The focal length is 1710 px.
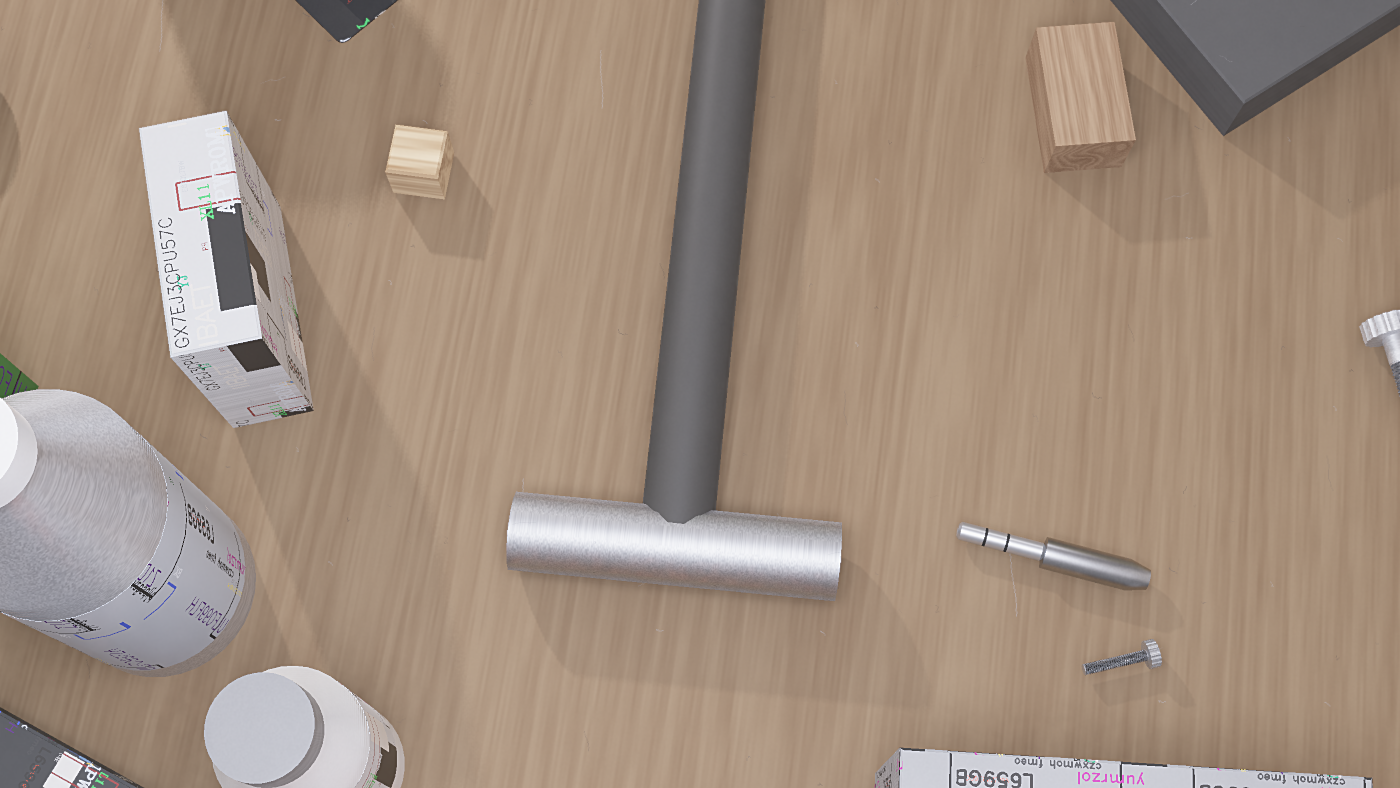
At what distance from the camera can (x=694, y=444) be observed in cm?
57.4

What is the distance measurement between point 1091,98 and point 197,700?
1.237 ft

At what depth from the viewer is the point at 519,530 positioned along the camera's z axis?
1.848 ft

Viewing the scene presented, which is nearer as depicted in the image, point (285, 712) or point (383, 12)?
point (285, 712)

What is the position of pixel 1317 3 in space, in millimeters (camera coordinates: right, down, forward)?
(226, -143, 624)

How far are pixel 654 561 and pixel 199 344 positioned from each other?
0.160 m

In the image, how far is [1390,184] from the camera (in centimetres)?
63.1

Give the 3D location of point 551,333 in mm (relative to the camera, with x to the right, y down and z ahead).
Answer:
(-53, -22, 613)

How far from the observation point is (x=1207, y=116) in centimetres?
63.9

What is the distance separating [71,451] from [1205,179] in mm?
408

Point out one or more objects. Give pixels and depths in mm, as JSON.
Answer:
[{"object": "hammer", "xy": [692, 379], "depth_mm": 581}, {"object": "block", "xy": [420, 162], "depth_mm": 613}]

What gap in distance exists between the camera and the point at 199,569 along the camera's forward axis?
522 mm

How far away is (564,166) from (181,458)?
0.568 feet

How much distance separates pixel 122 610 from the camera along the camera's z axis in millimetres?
490

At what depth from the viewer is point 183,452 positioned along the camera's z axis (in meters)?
0.599

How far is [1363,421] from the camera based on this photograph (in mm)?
603

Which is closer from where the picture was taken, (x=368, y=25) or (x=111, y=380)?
(x=111, y=380)

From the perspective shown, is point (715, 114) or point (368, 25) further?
point (368, 25)
